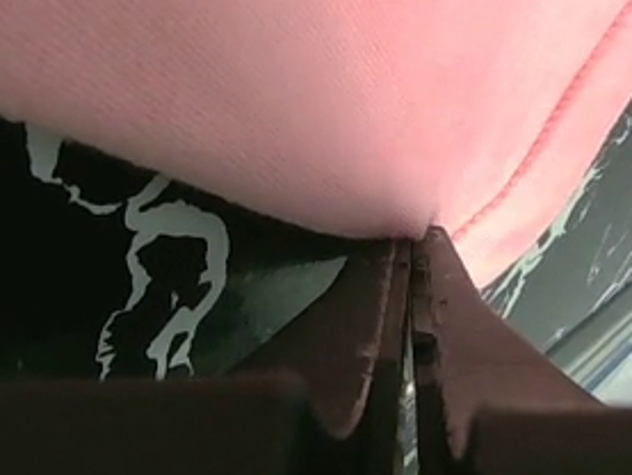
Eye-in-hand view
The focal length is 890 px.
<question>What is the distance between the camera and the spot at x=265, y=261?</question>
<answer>Roughly 12.8 cm from the viewpoint.</answer>
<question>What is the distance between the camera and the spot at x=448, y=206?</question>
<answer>Roughly 14.8 cm from the viewpoint.</answer>
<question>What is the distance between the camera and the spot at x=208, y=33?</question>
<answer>Roughly 8.4 cm from the viewpoint.</answer>
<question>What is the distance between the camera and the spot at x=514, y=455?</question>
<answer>Roughly 3.4 cm from the viewpoint.</answer>
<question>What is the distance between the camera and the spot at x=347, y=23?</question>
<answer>Roughly 9.9 cm from the viewpoint.</answer>
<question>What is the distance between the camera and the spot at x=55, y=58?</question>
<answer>Roughly 7.4 cm from the viewpoint.</answer>
